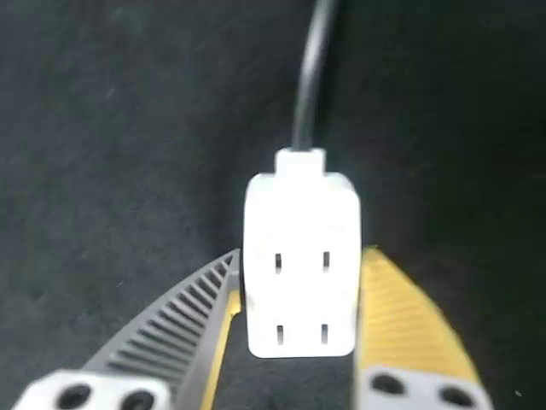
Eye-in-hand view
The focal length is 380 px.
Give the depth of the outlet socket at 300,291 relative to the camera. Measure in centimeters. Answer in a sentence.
In this image, the depth of the outlet socket at 300,291 is roughly 10.2 centimeters.
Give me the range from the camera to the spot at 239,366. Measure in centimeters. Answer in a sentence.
The camera sees the spot at 239,366 at a depth of 13.4 centimeters.
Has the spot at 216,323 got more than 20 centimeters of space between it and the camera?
No
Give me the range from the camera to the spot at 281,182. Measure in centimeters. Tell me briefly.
The depth of the spot at 281,182 is 9.8 centimeters.
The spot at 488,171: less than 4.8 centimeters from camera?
No
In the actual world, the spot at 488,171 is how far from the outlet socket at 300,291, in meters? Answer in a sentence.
Taking depth into account, the spot at 488,171 and the outlet socket at 300,291 are 0.063 meters apart.
